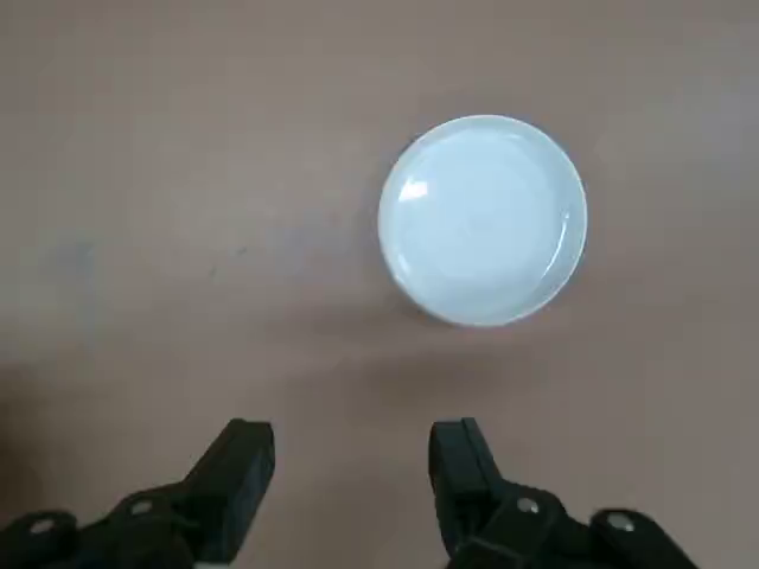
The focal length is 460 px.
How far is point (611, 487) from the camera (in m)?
0.447
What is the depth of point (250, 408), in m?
0.426
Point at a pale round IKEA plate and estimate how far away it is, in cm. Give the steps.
Position in the image: (483, 210)
Endpoints: (482, 115), (482, 325)
Span in pixels = 325 − 115 = 210 px
Real span ≈ 18.6 cm
Distance = focal length × real span ÷ span in pixels = 460 × 18.6 ÷ 210 = 40.7 cm
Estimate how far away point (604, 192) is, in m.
0.420
